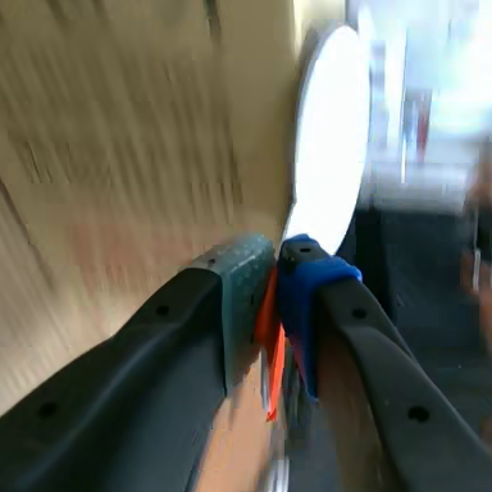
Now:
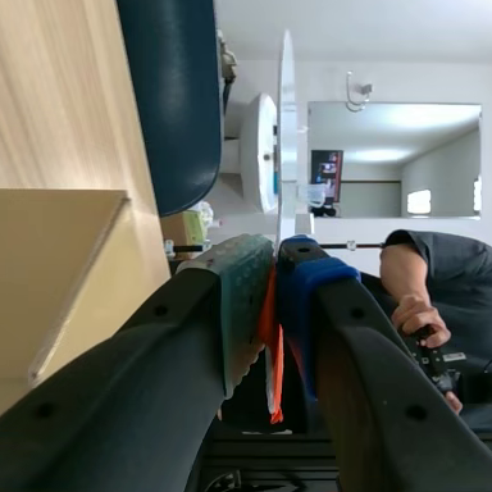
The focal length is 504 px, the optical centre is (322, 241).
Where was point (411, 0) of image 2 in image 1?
out of view
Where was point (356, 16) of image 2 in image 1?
out of view
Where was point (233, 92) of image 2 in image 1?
hidden
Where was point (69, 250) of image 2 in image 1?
out of view
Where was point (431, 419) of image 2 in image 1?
on the gripper
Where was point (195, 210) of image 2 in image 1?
hidden
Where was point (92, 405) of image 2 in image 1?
on the gripper
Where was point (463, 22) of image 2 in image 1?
out of view
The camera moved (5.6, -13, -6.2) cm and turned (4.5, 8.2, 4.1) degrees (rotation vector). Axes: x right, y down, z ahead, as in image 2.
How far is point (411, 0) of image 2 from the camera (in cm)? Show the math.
In image 1: out of view, so can't triangulate
Depth by eye ≈ 194.3 cm
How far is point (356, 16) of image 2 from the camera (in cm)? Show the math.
In image 1: out of view, so can't triangulate
Depth by eye ≈ 208.9 cm
